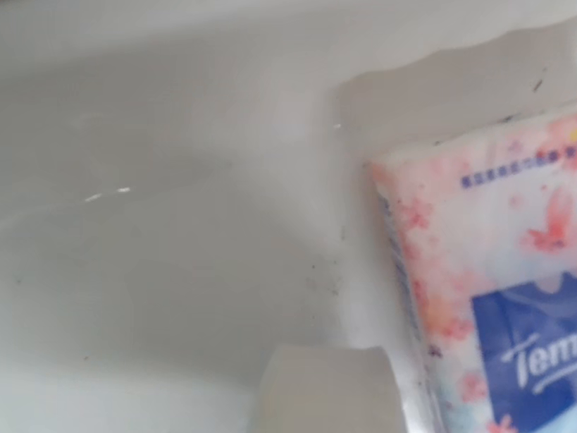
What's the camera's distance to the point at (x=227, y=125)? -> about 10.3 centimetres
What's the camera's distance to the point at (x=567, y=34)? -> about 9.4 centimetres
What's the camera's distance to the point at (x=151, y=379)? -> about 11.3 centimetres
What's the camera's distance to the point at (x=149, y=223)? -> about 10.7 centimetres
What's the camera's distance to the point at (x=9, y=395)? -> about 11.4 centimetres
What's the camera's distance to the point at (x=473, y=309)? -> about 8.5 centimetres
